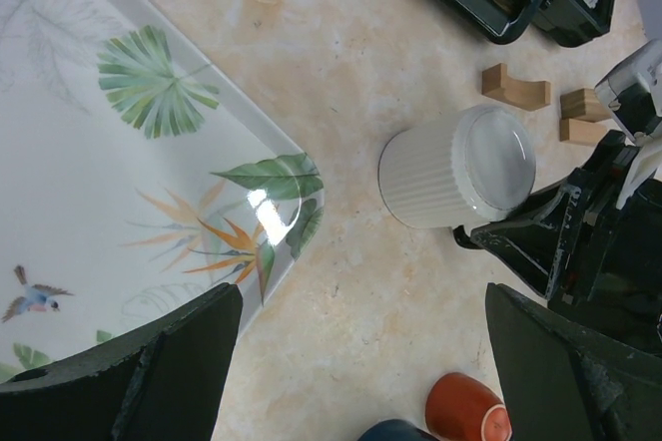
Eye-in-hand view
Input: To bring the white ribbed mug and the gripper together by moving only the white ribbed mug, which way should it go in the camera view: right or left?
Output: Left
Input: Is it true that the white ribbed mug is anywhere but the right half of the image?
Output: No
